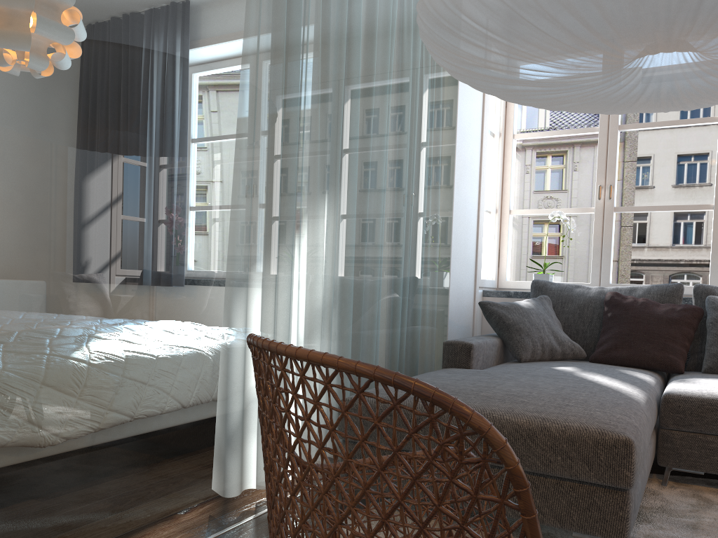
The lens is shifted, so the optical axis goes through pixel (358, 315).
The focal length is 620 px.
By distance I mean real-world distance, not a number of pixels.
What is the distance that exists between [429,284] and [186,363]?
182 centimetres

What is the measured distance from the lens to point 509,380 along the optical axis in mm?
2483

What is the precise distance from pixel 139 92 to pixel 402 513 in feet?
4.50

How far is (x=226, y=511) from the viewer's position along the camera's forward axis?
1.98 m

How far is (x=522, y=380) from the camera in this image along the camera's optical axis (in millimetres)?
2516

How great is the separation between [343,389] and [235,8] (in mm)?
1618

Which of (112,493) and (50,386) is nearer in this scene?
(50,386)

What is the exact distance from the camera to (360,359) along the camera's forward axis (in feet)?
8.87

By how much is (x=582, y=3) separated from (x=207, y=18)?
1.02 meters

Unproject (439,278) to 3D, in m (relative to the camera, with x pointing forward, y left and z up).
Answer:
(3.46, -0.45, 0.21)

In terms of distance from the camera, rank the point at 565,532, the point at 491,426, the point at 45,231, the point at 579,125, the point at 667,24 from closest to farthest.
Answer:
the point at 491,426 < the point at 45,231 < the point at 667,24 < the point at 565,532 < the point at 579,125

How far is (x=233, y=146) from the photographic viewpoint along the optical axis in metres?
1.91

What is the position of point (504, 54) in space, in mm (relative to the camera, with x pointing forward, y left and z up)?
(1762, -413, 743)

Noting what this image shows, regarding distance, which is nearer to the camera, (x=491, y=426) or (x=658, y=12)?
(x=491, y=426)

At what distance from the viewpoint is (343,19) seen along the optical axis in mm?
2432

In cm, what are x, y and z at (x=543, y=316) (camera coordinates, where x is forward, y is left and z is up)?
(341, -102, 0)

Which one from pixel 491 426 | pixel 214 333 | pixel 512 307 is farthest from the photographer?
pixel 512 307

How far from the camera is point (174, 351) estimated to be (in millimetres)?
1745

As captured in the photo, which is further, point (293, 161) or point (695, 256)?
point (695, 256)

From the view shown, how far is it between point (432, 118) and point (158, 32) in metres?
1.90

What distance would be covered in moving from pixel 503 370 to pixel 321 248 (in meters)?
1.05

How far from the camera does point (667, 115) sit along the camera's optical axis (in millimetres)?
53925

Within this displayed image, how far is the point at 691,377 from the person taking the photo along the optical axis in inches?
114
